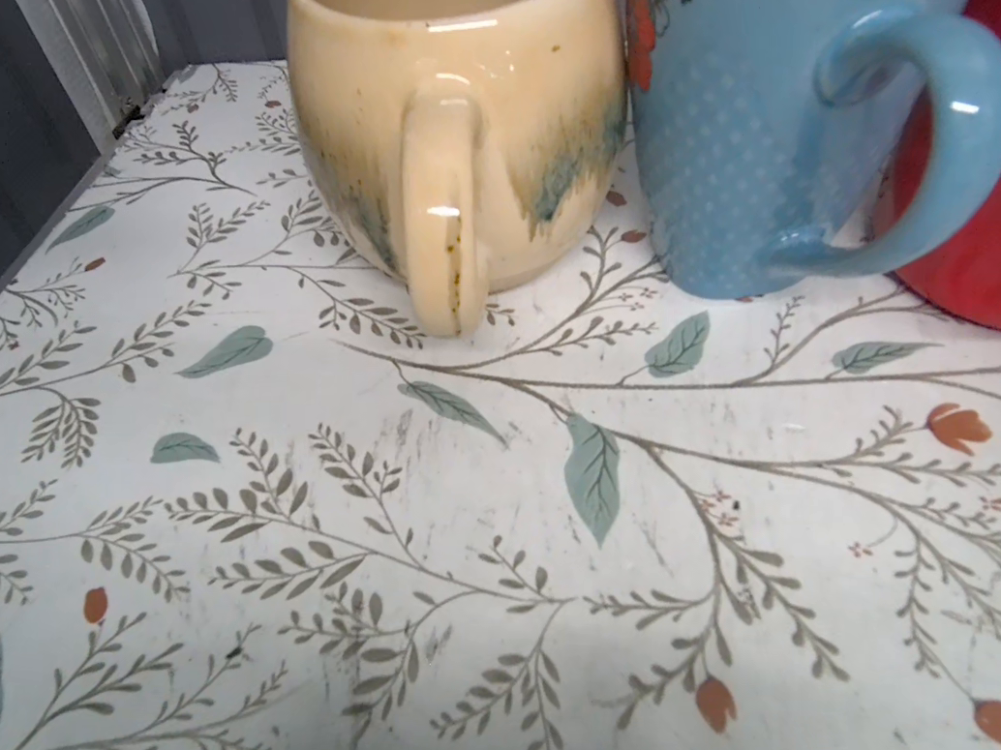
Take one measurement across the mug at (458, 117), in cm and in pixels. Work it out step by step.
Actual size ≈ 9.1 cm
Edge pixels: (300, 140), (624, 94)
Size in pixels = √((624 - 300)² + (140 - 94)²) = 327 px
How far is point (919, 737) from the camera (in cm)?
13.3
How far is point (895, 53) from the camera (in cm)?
13.3
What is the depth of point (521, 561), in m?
0.17
